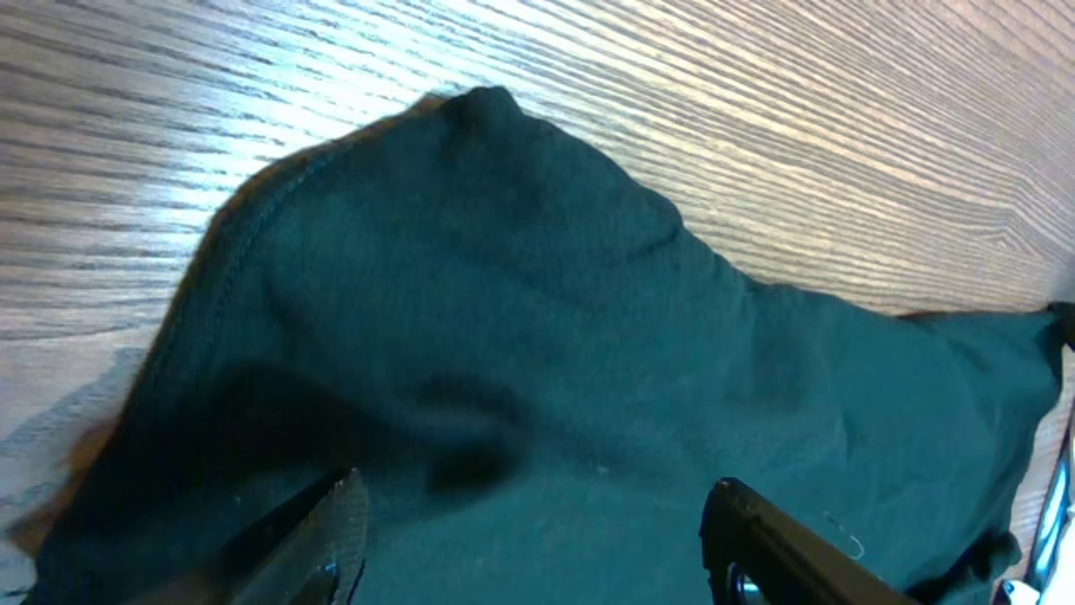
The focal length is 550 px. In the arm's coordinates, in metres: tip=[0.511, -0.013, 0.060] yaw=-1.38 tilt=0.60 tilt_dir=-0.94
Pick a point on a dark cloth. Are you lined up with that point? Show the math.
Dark cloth: pixel (503, 303)
Going straight down, the gripper lands at: (425, 397)
Gap right in the image ≈ 0.022 m
Gap up in the image ≈ 0.023 m
Image right, in the arm's axes = (cos(yaw), sin(yaw)) = (cos(-1.38), sin(-1.38)) = (0.190, -0.982)
Image up, in the arm's axes = (-sin(yaw), cos(yaw)) = (0.982, 0.190)
Move = gap right · image right + gap up · image up = 0.022 · (0.190, -0.982) + 0.023 · (0.982, 0.190) = (0.027, -0.017) m
New position = tip + move = (0.511, -0.013) + (0.027, -0.017) = (0.538, -0.030) m
Distance to move = √(0.027² + (-0.017)²) = 0.032 m
Lined up (within 0.02 m)? 0.032 ≥ 0.02, so no
